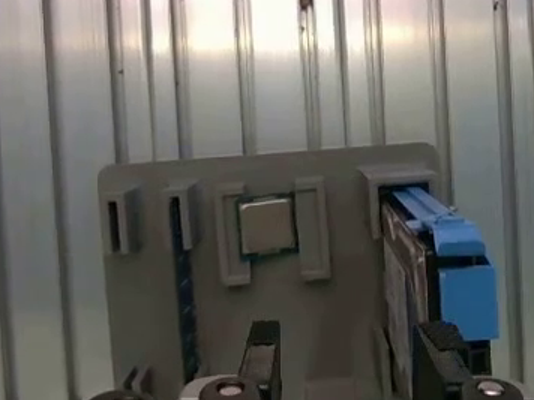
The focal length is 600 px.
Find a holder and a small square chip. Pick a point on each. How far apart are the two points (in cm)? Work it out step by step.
Holder: at (150, 185), depth ≈ 35.9 cm
Small square chip: at (270, 226), depth ≈ 35.1 cm
Offset across the image ≈ 7.7 cm
Depth offset = 35.9 − 35.1 = 0.8 cm
Distance = √(offset across the image² + depth offset²) = √(7.7² + 0.8²) = 7.7 cm
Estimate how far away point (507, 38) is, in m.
0.370
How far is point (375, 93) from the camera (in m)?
0.369
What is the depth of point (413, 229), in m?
0.235
